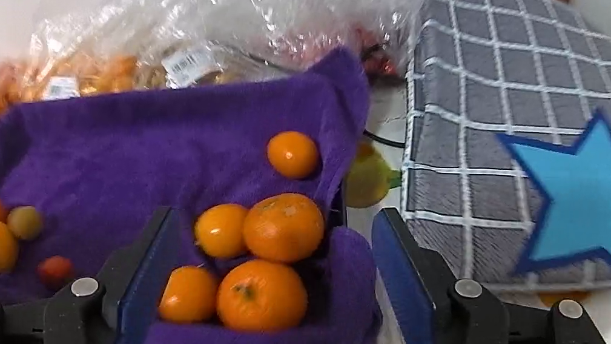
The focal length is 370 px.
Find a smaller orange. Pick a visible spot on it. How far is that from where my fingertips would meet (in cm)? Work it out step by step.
Where the fingertips would meet: pixel (278, 220), depth ≈ 12.9 cm
Smaller orange: pixel (293, 155), depth ≈ 24.8 cm
Ahead = object depth − fingertip depth = 24.8 − 12.9 = 11.9 cm
Right of the fingertips ≈ 1.1 cm
Down from the fingertips ≈ -1.1 cm
Total distance = √(ahead² + right² + down²) = √(11.9² + 1.1² + (-1.1)²) = 12.0 cm
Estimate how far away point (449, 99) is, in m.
0.249
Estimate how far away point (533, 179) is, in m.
0.201
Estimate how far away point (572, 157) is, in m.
0.203
